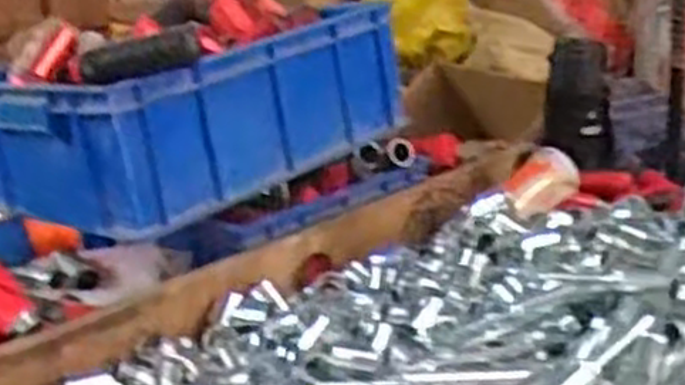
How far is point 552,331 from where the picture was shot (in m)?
0.781

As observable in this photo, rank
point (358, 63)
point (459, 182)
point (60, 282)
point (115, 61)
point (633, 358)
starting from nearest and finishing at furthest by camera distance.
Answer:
1. point (633, 358)
2. point (115, 61)
3. point (60, 282)
4. point (358, 63)
5. point (459, 182)

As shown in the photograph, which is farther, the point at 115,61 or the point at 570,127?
the point at 570,127

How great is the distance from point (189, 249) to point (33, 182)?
0.171 meters

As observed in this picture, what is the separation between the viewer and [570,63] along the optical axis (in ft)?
4.462

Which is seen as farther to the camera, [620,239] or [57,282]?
[57,282]

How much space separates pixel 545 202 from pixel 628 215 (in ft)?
0.952

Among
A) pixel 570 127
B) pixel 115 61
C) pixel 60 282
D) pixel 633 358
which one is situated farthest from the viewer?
pixel 570 127

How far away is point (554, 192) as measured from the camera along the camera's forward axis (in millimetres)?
1208

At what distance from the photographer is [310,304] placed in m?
0.883

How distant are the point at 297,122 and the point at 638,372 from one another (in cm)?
52.0

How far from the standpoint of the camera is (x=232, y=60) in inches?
38.46

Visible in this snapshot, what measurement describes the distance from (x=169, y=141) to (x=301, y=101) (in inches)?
6.75

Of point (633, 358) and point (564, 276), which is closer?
point (633, 358)

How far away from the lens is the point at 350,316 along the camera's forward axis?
2.818 ft

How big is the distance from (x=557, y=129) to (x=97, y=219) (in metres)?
0.675

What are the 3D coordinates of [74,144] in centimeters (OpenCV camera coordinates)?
(-24.5, -4.4, 94.4)

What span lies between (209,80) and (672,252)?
44.1 cm

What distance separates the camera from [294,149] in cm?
105.3

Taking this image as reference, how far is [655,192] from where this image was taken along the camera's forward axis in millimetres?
1319

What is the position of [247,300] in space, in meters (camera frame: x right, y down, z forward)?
(-0.085, 0.097, 0.924)

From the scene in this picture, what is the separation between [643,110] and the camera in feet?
8.651

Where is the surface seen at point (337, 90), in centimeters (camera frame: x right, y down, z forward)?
(-0.5, -10.8, 108.6)
